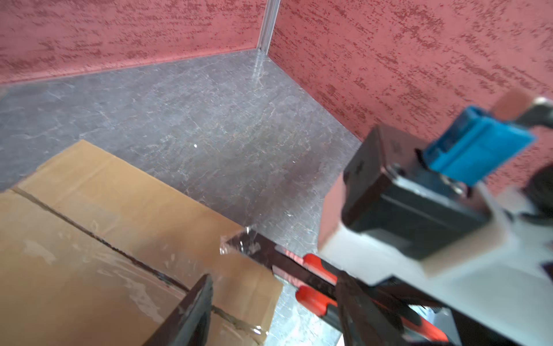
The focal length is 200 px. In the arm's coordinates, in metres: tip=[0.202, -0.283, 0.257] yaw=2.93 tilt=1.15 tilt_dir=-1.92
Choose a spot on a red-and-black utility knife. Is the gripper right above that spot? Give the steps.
Red-and-black utility knife: at (317, 296)
Where the gripper would land: (243, 305)
Error right in the image: about 0.034 m
Error up in the image: about -0.001 m
Image right, in the arm's axes = (cos(yaw), sin(yaw)) = (cos(2.93), sin(2.93)) = (-0.978, 0.210)
Image up, in the arm's axes = (-sin(yaw), cos(yaw)) = (-0.210, -0.978)
Move = error right * image right + error up * image up = 0.034 * (-0.978, 0.210) + (-0.001) * (-0.210, -0.978) = (-0.033, 0.008) m
New position = tip + move = (0.202, -0.283) + (-0.033, 0.008) = (0.169, -0.275) m
Distance to move = sqrt((-0.033)^2 + 0.008^2) = 0.034 m
Lined up (within 0.02 m)? 0.034 >= 0.02, so no
